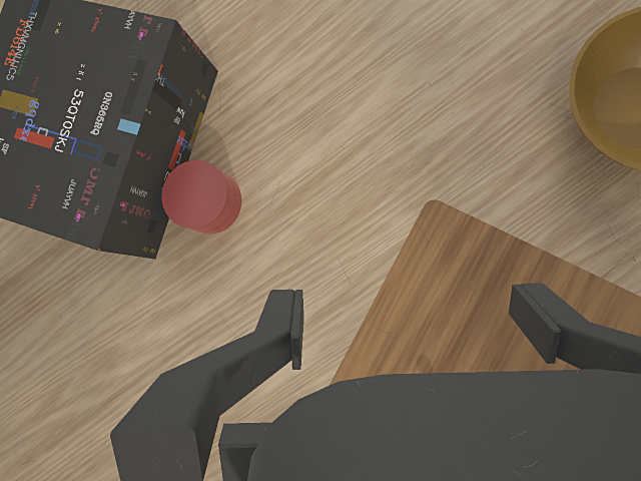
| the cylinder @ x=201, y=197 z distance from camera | 337 millimeters |
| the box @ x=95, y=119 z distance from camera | 310 millimeters |
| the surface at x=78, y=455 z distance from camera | 364 millimeters |
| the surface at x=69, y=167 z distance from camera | 310 millimeters |
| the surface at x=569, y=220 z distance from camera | 322 millimeters |
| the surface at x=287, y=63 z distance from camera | 372 millimeters |
